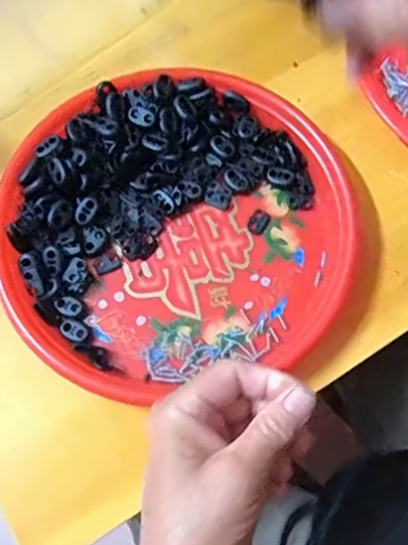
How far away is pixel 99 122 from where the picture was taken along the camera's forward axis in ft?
1.291

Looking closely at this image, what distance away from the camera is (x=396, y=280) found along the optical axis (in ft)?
1.270

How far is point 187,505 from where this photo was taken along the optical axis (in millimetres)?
223

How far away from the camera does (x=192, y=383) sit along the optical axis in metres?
0.259

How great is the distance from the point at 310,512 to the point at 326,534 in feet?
0.063

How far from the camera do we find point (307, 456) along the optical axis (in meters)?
0.438

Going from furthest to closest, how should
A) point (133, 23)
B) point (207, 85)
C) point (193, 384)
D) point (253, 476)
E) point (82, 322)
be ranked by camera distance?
point (133, 23)
point (207, 85)
point (82, 322)
point (193, 384)
point (253, 476)

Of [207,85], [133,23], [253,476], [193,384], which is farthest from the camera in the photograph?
[133,23]

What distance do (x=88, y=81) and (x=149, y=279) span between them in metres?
0.181

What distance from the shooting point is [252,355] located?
0.358m

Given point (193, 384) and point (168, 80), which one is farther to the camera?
point (168, 80)

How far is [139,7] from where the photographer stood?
47.2 cm

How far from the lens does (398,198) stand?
40.5 cm

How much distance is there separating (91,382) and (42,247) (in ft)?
0.328

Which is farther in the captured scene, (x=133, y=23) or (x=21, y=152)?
(x=133, y=23)

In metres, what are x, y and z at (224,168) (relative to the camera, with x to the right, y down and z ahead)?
(0.015, -0.075, 0.402)

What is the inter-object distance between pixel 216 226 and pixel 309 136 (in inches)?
3.63

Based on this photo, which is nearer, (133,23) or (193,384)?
(193,384)

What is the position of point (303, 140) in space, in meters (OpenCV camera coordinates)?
(0.071, -0.094, 0.397)

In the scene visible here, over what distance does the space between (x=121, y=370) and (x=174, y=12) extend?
30.1cm

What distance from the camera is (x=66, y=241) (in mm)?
377

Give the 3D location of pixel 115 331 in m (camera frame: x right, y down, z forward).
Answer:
(-0.059, 0.039, 0.368)

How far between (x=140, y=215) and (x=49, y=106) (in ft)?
0.428
